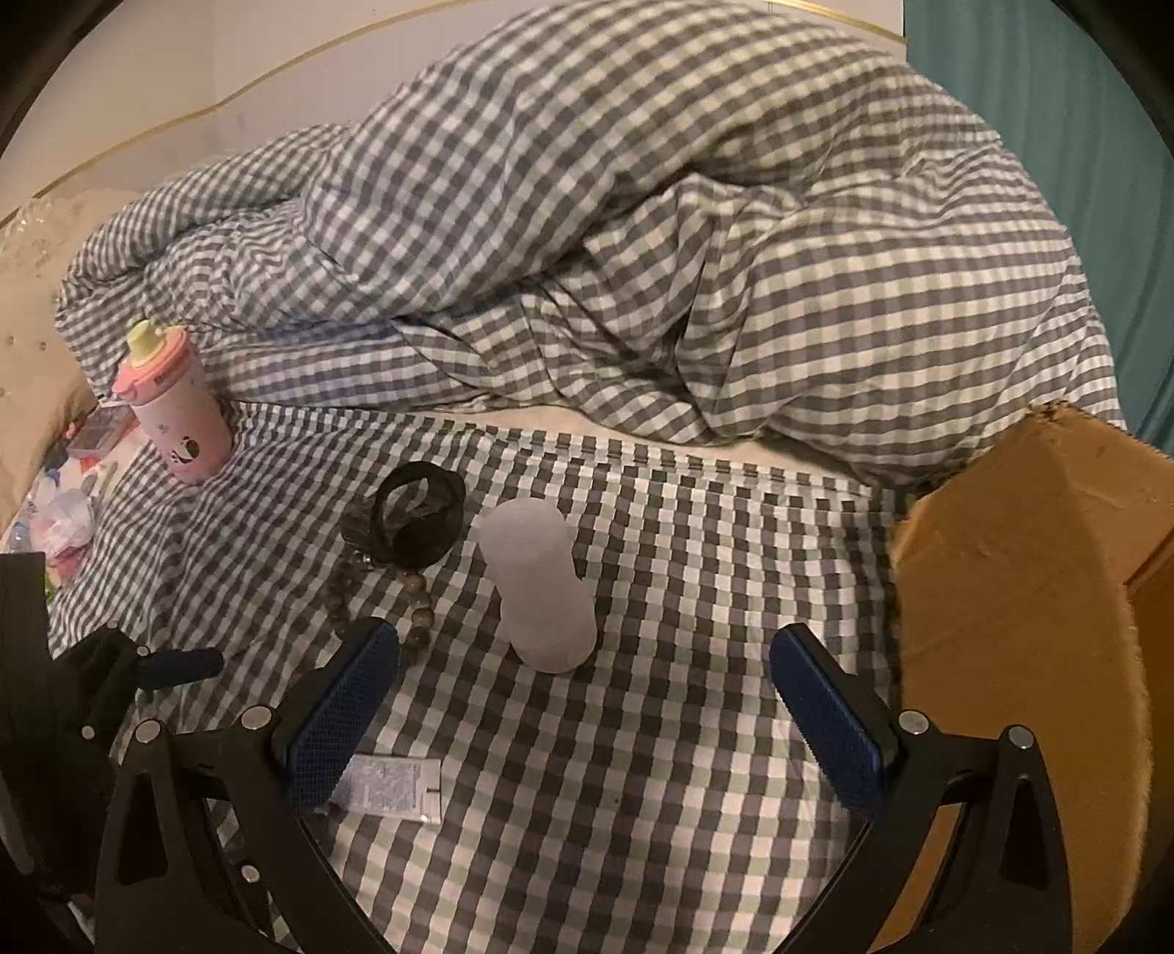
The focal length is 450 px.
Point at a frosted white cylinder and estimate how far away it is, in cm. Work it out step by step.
Position in the image: (548, 607)
Edge pixels: (500, 595), (576, 576)
Apparent span = √((576 − 500)² + (595 − 576)²) = 78 px
True span ≈ 3.1 cm
Distance = focal length × true span / apparent span = 450 × 3.1 / 78 = 17.9 cm
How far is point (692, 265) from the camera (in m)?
0.228
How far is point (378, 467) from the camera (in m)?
0.313
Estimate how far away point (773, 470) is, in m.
0.289
